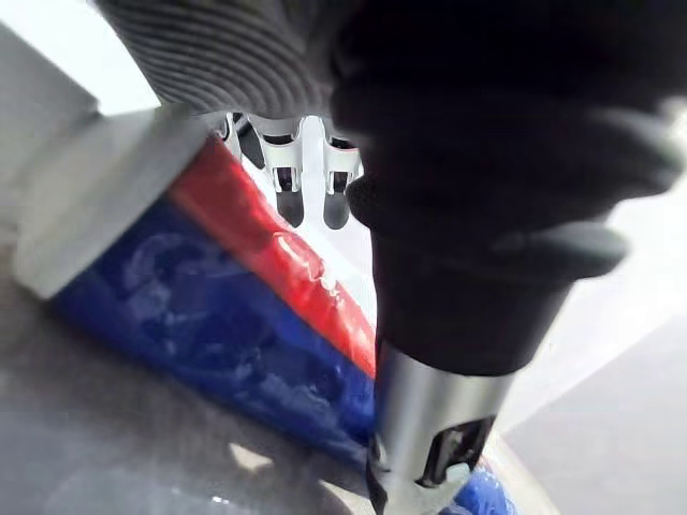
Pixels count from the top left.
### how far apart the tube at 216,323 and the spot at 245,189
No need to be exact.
The Euclidean distance from the tube at 216,323 to the spot at 245,189 measures 36 mm.

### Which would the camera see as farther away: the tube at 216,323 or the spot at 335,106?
Of the tube at 216,323 and the spot at 335,106, the one farther from the camera is the tube at 216,323.

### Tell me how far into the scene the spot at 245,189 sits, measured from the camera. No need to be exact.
The camera sees the spot at 245,189 at a depth of 82 mm.

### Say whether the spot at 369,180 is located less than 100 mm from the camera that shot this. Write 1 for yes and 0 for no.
1

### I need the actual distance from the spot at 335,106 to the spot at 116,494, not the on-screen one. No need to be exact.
The Euclidean distance from the spot at 335,106 to the spot at 116,494 measures 75 mm.

